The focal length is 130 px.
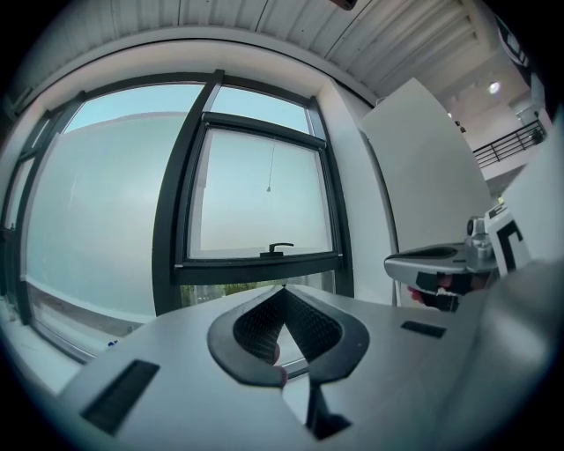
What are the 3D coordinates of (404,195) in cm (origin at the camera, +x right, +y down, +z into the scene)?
(52.5, -12.3, 44.6)

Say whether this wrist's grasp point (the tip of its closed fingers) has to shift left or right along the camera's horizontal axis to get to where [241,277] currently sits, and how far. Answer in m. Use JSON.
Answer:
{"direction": "left", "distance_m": 0.179}

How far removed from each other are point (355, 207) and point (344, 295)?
536 millimetres

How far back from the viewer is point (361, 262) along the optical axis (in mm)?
661

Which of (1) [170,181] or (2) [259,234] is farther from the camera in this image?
(2) [259,234]

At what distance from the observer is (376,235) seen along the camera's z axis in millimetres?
584

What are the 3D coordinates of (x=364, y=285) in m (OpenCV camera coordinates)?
(0.456, 0.344, 0.626)

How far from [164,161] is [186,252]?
47.0 centimetres

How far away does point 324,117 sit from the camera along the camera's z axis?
3.088 feet

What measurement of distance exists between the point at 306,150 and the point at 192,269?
102.9 cm

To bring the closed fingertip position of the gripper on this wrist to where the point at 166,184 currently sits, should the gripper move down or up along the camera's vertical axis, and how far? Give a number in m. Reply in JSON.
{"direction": "up", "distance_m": 0.214}

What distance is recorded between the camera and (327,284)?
80.1 cm

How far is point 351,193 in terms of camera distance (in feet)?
2.445

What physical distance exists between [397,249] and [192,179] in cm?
100.9

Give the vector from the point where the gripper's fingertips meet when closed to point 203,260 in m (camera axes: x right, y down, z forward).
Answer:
(-0.334, 0.099, 0.387)

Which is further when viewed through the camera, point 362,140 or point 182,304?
point 362,140

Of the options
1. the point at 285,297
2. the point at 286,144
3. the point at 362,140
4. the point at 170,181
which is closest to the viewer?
the point at 285,297

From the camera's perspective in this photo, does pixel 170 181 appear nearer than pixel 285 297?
No

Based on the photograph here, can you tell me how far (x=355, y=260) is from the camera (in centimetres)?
70.5

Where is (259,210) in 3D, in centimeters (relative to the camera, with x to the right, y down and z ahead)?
(-11.6, -6.7, 68.6)

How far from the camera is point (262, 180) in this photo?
0.731 m

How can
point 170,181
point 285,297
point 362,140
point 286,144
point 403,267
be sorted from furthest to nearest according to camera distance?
point 286,144 > point 362,140 > point 170,181 > point 403,267 > point 285,297

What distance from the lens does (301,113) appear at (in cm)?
105.3

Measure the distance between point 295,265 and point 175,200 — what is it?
1.988 ft

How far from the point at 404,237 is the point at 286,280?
1.961ft

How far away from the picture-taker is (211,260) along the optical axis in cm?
51.0

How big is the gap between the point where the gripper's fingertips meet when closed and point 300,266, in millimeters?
563
